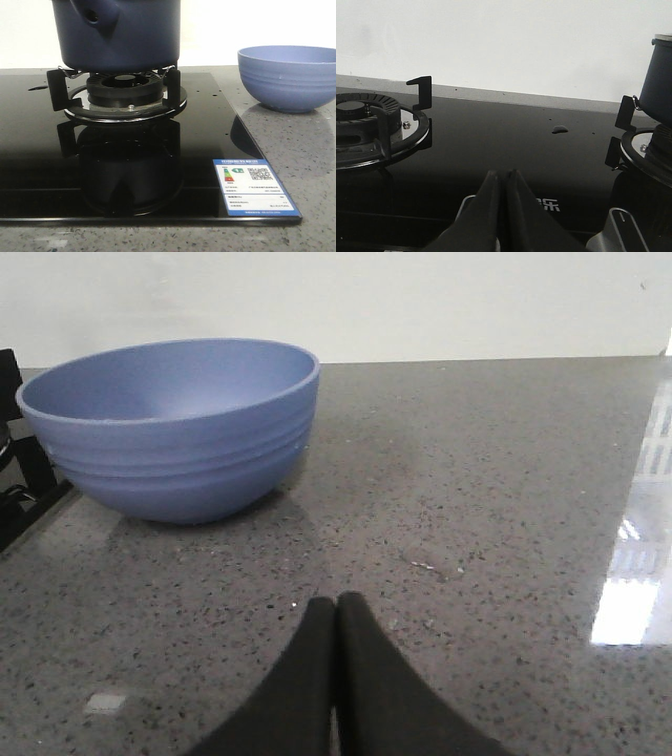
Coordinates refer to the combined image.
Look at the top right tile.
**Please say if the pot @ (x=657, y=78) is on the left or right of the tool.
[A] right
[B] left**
A

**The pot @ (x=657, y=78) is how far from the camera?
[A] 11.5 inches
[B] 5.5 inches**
A

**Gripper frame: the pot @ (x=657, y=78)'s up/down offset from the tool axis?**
0.3 inches up

